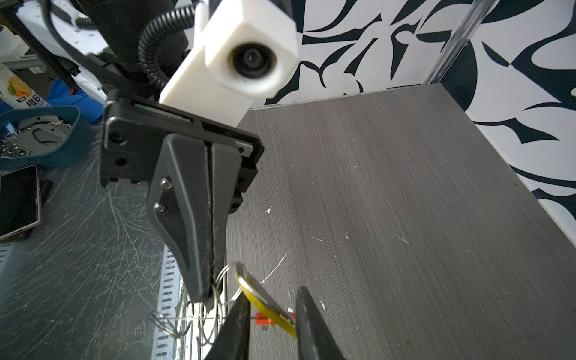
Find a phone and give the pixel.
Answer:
[17,202]

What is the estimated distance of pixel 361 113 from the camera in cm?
60.5

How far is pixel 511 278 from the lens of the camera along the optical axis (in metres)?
0.39

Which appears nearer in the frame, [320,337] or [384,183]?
[320,337]

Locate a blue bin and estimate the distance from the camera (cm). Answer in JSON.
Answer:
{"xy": [46, 136], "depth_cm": 55.1}

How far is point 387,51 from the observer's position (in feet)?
2.02

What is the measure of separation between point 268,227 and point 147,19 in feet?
1.24

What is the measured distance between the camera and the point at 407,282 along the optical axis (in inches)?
15.24

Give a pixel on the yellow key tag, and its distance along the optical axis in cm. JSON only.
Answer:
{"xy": [264, 303], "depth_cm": 8.9}

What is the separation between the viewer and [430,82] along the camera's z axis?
27.52 inches

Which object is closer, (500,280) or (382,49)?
(500,280)

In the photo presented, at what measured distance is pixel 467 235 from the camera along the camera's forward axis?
42.6cm

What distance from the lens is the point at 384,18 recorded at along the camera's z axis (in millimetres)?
541

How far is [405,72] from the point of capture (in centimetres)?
68.2

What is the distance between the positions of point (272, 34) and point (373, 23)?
2.116ft

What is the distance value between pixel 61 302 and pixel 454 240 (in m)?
0.80

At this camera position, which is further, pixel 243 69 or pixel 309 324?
pixel 243 69

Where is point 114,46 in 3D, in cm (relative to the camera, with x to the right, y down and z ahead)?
(-11.1, -8.8, 14.0)

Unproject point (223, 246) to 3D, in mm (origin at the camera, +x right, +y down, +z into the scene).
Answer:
(-27, 31, 104)

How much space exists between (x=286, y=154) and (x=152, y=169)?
43.2cm
